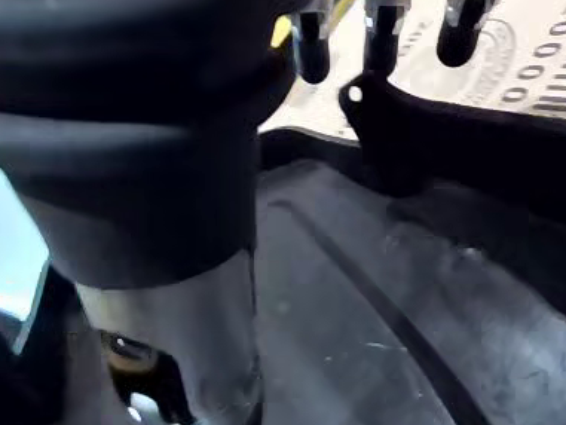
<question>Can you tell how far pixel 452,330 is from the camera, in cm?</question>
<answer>Its depth is about 10.6 centimeters.</answer>
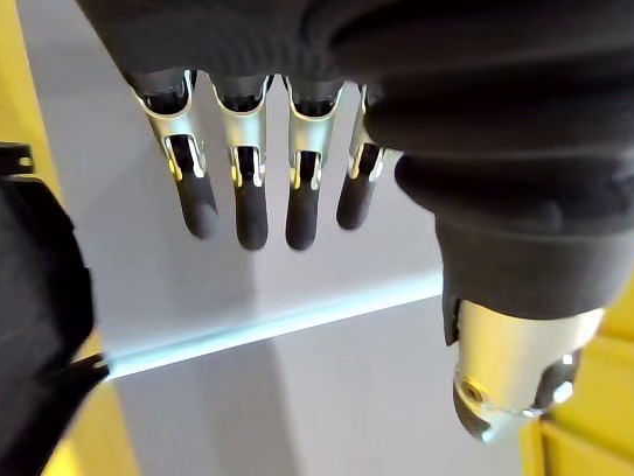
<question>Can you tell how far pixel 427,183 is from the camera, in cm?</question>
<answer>Its depth is about 6.8 centimeters.</answer>
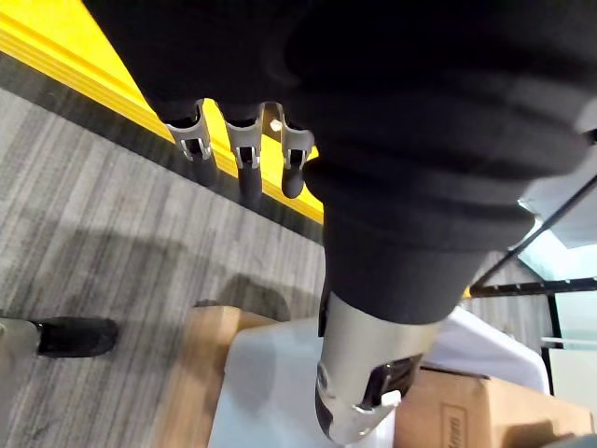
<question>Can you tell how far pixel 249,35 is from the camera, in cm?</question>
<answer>Its depth is about 6.0 centimeters.</answer>
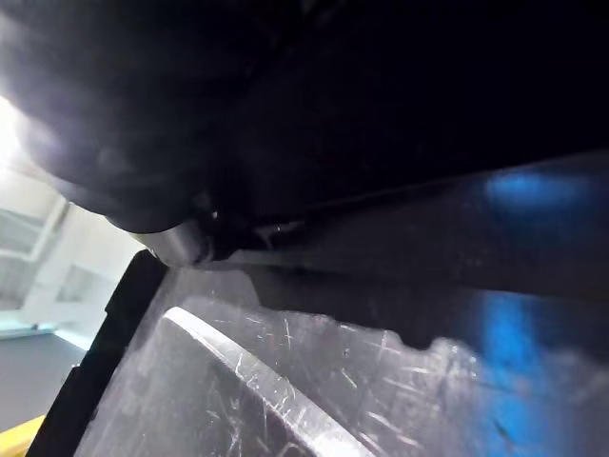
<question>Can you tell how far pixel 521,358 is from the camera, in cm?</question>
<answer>Its depth is about 4.2 centimeters.</answer>
